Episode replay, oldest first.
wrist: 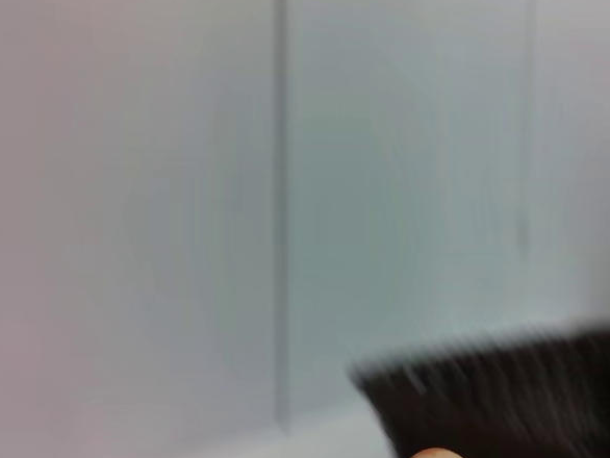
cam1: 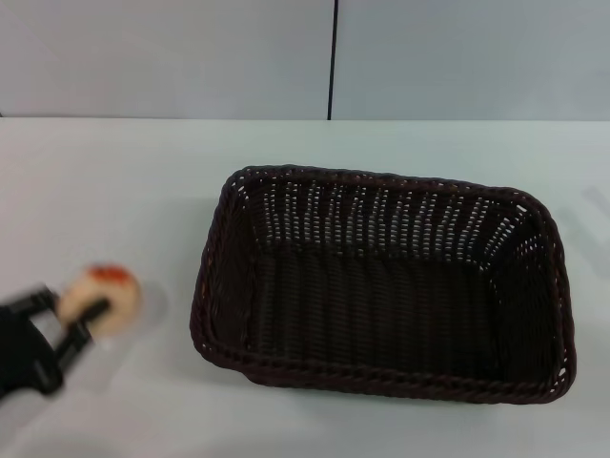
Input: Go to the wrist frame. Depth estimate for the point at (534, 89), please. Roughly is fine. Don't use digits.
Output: six hundred eighty-eight millimetres
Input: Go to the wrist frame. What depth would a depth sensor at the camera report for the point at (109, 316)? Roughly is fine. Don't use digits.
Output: four hundred four millimetres
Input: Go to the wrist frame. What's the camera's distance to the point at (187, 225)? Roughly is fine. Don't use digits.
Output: four hundred thirty-five millimetres
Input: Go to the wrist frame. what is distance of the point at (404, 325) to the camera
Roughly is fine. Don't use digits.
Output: five hundred ninety millimetres
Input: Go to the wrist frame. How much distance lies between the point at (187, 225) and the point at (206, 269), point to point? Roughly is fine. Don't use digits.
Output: thirty-six millimetres
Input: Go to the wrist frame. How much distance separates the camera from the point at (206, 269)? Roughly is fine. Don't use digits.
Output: four hundred forty-eight millimetres
